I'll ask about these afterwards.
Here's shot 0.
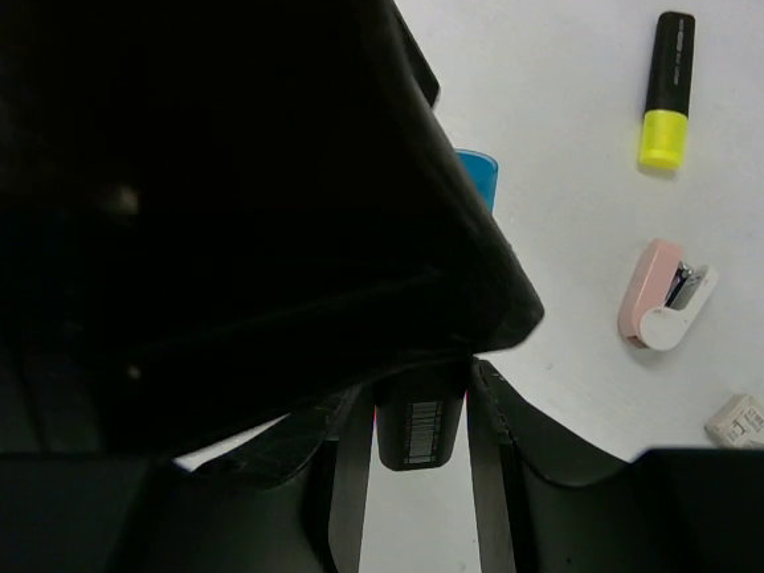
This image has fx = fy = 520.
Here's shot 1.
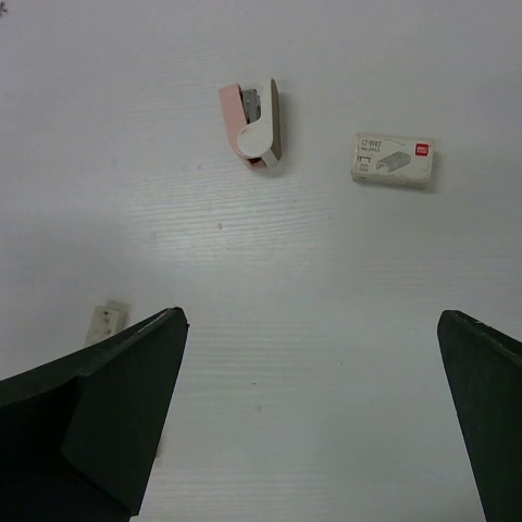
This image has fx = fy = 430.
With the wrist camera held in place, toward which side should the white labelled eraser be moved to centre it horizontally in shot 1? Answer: left
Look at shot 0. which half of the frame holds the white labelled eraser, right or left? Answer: right
